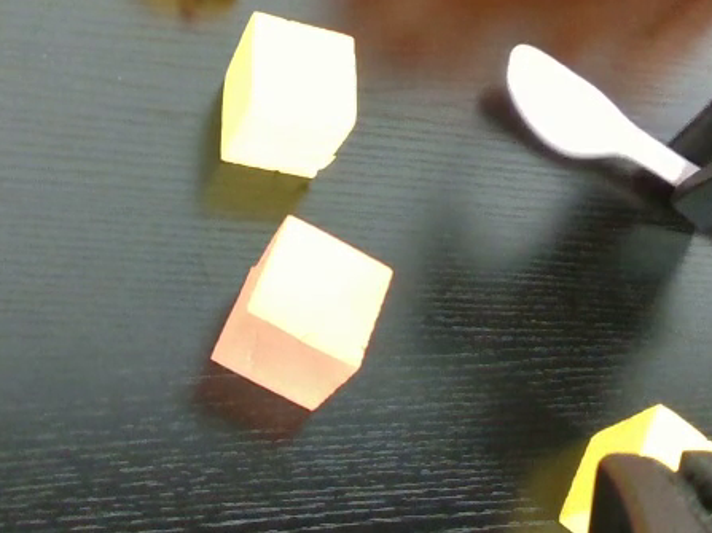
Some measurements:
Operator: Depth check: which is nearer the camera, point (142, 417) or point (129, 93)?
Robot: point (142, 417)
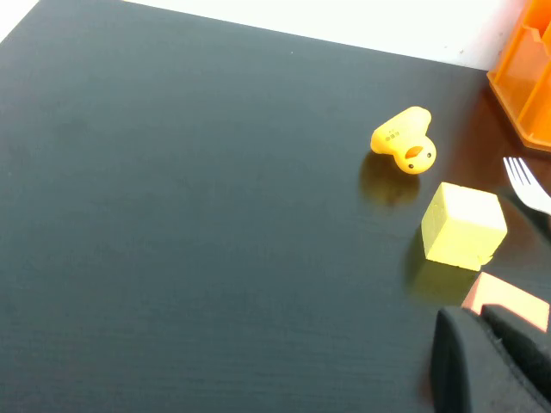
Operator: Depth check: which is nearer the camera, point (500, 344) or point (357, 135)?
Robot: point (500, 344)
